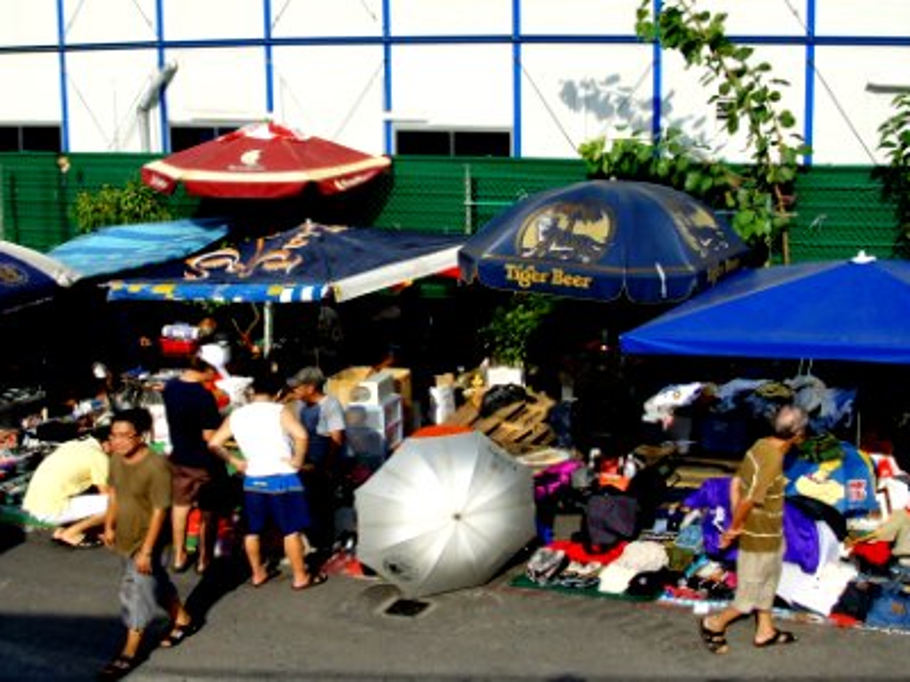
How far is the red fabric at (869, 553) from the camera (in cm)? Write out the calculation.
Opposite edges: (850, 553), (892, 553)
Real span ≈ 28.8 cm
Apparent span = 892 - 850 = 42 px
Focal length ≈ 1510 px
Distance = focal length × real span / apparent span = 1510 × 28.8 / 42 = 1035.4 cm
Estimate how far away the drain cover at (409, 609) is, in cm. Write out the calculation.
Opposite edges: (387, 606), (427, 609)
Real span ≈ 27.6 cm
Apparent span = √((427 - 387)² + (609 - 606)²) = 40 px
Distance = focal length × real span / apparent span = 1510 × 27.6 / 40 = 1041.9 cm
